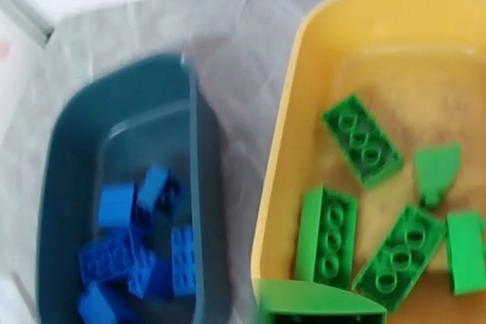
**Which sits closer to the camera, the yellow container or the green brick located at 401,259, in this frame?**
the green brick

**What is the distance between the camera and the green lego located at 371,154? A rough figure will do.**
roughly 28 centimeters

**Check whether the width of the green lego located at 371,154 is under 1.2 centimeters. Yes or no?**
no

**Give me the direct distance from the yellow container located at 439,57 to the green lego located at 371,154. A rough figure will do.**
roughly 10 centimeters

